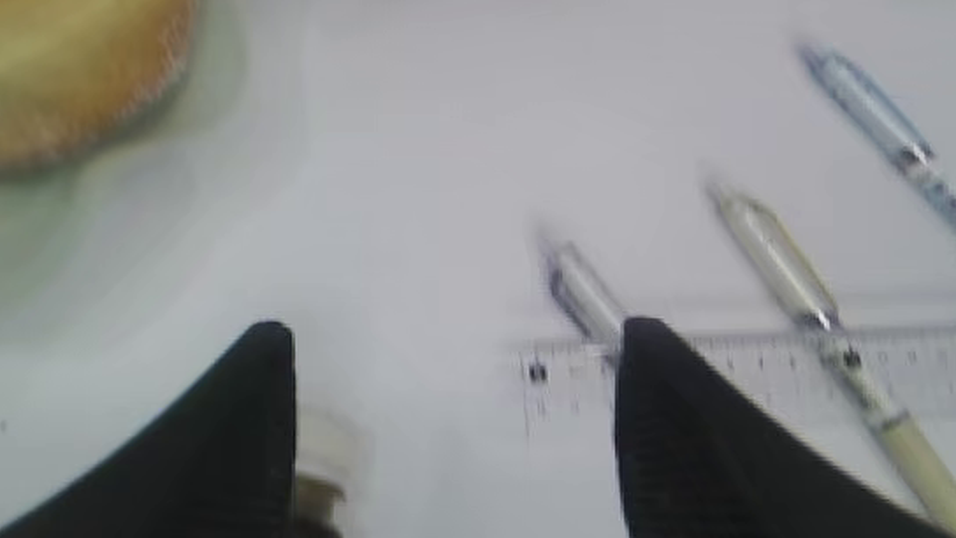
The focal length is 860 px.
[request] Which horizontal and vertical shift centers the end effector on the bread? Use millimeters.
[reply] Move 106 millimetres left and 22 millimetres up.
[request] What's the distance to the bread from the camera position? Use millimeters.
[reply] Depth: 221 millimetres.
